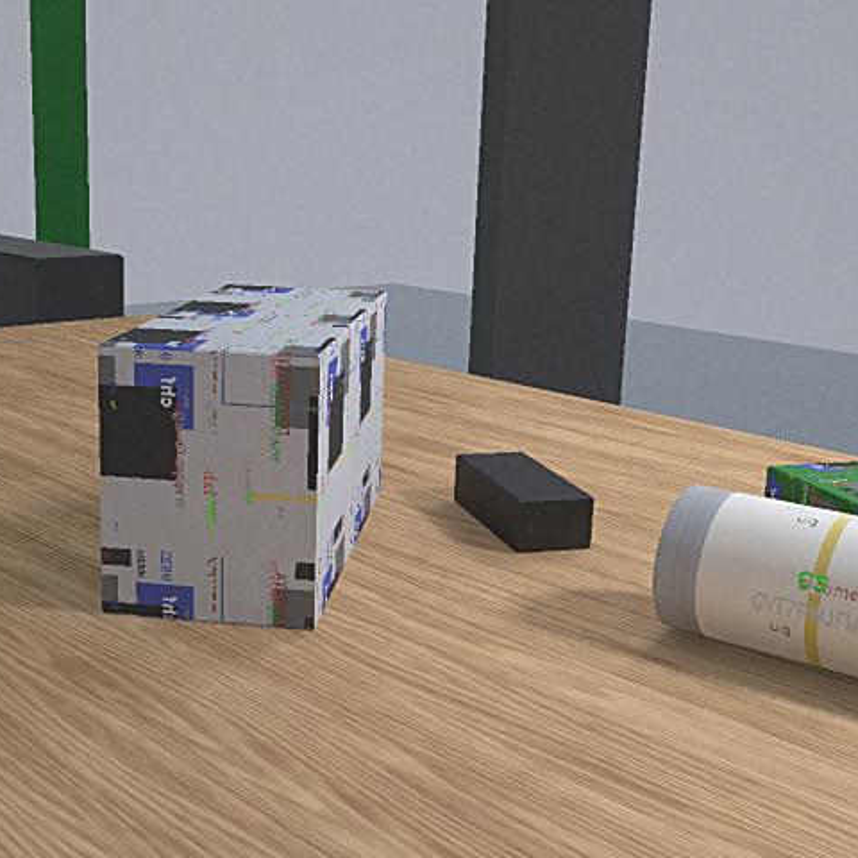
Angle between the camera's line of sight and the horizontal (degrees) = 13
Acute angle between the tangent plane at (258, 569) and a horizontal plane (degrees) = 90
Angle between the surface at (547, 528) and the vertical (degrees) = 0
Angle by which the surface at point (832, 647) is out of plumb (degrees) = 26
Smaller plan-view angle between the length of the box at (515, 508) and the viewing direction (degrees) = 19
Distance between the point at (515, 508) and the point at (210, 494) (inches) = 5.7
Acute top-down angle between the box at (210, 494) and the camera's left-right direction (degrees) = 85
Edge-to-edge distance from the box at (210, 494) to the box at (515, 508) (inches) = 1.4
